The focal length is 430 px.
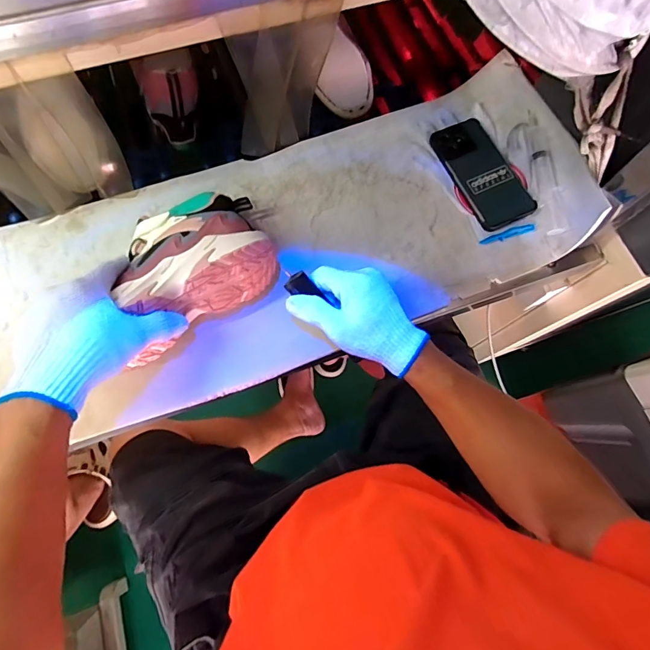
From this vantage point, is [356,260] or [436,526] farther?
[356,260]

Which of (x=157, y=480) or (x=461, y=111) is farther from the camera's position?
(x=157, y=480)

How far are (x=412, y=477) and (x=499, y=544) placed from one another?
0.135 m

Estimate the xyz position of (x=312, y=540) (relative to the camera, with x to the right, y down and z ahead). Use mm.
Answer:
(-11, 210, 459)

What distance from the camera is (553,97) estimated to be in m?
0.531

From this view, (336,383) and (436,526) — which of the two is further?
(336,383)

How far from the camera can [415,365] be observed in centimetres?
45.9

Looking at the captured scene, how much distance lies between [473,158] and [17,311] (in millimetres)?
620

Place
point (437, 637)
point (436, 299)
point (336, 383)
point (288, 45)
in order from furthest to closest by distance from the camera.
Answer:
point (336, 383) → point (436, 299) → point (288, 45) → point (437, 637)

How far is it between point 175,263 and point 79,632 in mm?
970

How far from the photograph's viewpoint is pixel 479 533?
42.7cm

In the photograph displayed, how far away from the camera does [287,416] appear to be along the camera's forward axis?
1.055 m

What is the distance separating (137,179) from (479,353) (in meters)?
0.715

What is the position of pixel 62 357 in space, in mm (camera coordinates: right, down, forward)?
(-218, 23, 369)

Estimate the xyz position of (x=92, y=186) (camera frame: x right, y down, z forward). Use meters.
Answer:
(-0.312, -0.191, 0.564)

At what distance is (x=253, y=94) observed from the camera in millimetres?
487

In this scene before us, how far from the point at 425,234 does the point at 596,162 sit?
0.209m

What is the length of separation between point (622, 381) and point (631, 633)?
1.998ft

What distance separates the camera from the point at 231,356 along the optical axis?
20.18 inches

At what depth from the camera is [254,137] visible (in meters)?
0.554

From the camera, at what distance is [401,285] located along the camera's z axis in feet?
1.773

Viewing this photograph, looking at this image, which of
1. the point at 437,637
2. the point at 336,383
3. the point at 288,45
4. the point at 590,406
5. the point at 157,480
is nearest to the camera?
the point at 437,637

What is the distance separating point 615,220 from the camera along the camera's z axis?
503mm
